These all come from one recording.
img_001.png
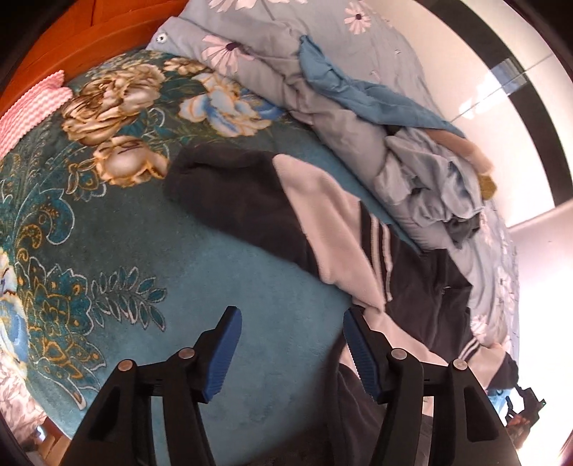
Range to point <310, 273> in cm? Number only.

27.6

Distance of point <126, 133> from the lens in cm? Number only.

21.8

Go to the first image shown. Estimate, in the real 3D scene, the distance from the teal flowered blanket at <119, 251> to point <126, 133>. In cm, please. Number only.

17.8

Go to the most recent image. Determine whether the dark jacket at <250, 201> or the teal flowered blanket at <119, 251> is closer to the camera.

teal flowered blanket

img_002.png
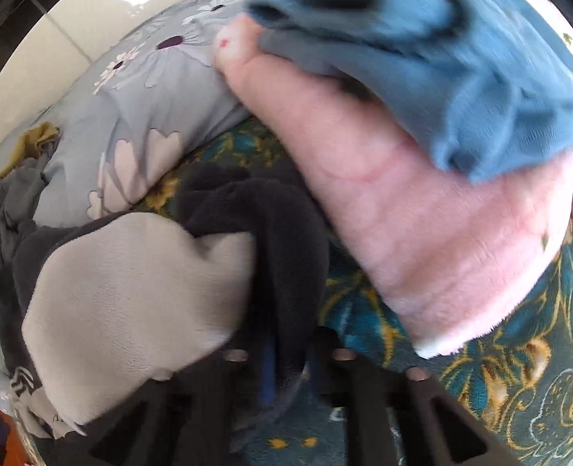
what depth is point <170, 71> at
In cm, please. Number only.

18.5

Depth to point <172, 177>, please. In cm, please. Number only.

20.5

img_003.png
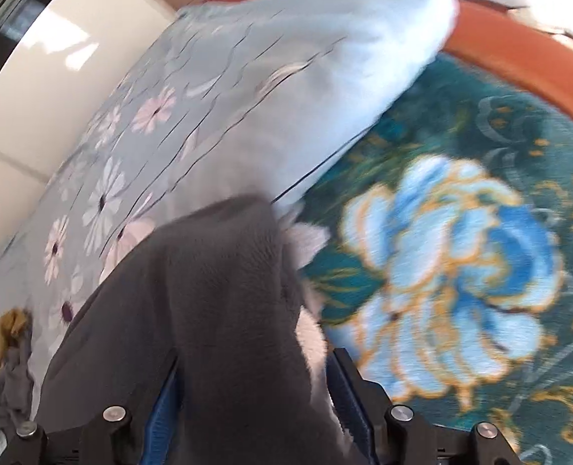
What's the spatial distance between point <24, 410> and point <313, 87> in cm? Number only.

83.3

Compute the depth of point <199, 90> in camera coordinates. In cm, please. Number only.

47.2

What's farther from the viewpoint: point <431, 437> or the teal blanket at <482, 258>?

teal blanket at <482, 258>

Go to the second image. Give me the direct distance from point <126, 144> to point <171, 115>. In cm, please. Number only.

5.8

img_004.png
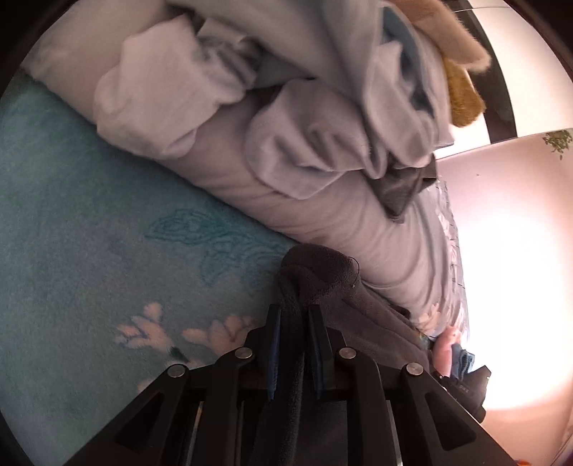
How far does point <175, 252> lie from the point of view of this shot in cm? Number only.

11.4

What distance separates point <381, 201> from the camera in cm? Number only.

21.5

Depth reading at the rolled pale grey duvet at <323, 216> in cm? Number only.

16.7

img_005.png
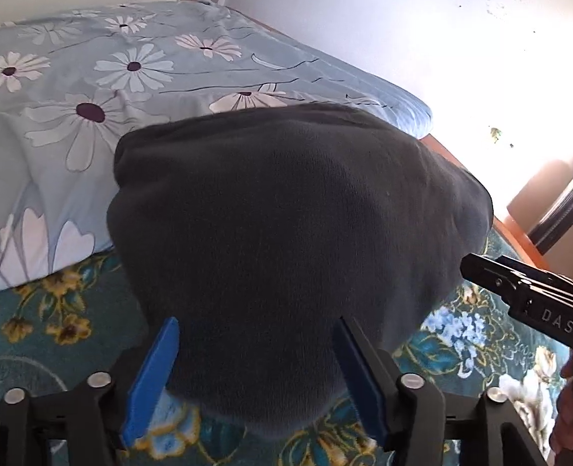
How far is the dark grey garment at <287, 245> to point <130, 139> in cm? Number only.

14.2

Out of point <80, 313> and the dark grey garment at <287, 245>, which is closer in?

dark grey garment at <287, 245>

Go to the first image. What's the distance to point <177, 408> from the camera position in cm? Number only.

4.8

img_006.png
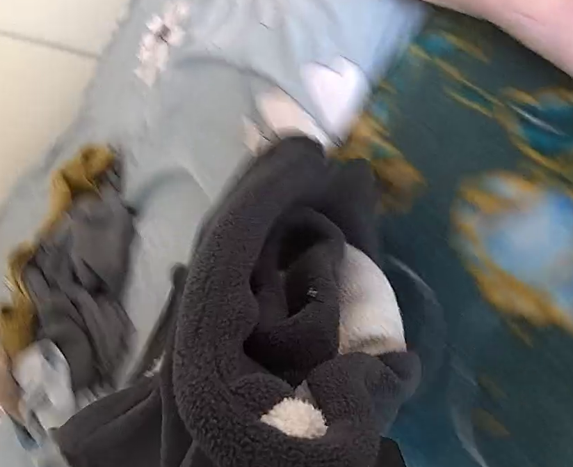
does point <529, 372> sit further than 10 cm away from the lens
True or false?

true

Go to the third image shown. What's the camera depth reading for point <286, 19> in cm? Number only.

37.5

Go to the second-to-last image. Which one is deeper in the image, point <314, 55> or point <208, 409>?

point <314, 55>

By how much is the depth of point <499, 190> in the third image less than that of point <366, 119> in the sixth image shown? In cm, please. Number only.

5.5

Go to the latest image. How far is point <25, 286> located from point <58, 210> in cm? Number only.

12.7

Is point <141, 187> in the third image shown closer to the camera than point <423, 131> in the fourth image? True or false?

false

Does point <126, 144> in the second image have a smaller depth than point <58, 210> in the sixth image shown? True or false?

true

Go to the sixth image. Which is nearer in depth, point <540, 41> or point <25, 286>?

point <540, 41>

